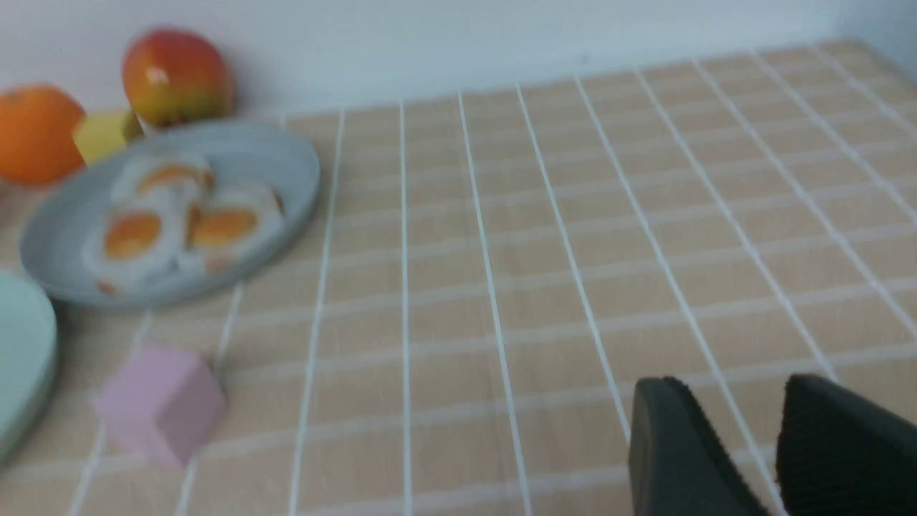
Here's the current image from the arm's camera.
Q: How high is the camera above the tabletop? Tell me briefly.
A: The camera is 9.5 inches above the tabletop.
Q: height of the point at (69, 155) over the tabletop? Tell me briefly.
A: Relative to the tabletop, the height of the point at (69, 155) is 0.8 inches.
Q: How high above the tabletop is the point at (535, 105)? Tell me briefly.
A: The point at (535, 105) is 0.0 inches above the tabletop.
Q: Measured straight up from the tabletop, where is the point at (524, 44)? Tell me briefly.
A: The point at (524, 44) is 0.7 inches above the tabletop.
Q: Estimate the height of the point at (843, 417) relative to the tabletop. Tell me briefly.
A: The point at (843, 417) is 6.1 inches above the tabletop.
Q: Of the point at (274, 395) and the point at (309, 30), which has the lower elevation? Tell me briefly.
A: Of the point at (274, 395) and the point at (309, 30), the point at (274, 395) is lower.
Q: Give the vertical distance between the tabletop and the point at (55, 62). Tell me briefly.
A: The point at (55, 62) is 2.1 inches above the tabletop.
